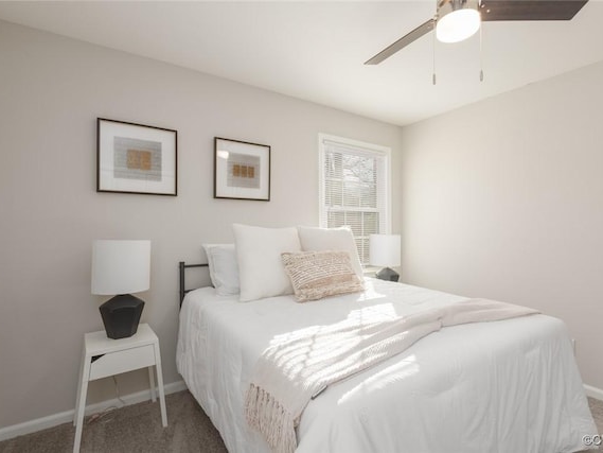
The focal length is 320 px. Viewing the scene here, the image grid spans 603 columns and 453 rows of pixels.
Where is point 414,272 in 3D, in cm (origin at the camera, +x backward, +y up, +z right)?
(-396, -56, 141)

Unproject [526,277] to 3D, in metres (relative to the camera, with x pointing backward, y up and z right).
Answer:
(-2.87, -0.46, 2.04)

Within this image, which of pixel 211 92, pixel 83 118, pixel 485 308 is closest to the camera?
pixel 485 308

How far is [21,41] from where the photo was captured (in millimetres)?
2077

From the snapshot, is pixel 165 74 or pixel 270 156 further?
pixel 270 156

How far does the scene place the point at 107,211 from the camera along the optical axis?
2.31 metres

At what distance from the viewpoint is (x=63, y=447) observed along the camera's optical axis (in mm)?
1923

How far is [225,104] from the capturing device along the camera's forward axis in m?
2.80

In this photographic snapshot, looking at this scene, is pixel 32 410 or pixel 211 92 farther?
pixel 211 92

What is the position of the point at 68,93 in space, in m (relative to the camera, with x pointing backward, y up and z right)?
(-2.20, 0.89, -1.56)

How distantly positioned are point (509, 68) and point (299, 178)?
199 cm

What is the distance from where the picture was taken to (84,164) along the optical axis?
7.35 feet

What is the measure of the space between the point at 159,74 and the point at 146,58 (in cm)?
13

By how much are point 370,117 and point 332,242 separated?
1.85 metres

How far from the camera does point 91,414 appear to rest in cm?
221

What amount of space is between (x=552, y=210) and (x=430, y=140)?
1.52m

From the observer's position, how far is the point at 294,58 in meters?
2.46

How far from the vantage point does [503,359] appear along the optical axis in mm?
1395

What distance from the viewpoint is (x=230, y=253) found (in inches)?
98.3

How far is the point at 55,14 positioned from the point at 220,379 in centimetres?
234

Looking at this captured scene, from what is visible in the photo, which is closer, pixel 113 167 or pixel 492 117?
pixel 113 167

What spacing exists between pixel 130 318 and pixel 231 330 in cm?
76

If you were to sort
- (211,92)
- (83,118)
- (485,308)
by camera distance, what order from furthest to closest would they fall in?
(211,92) > (83,118) > (485,308)
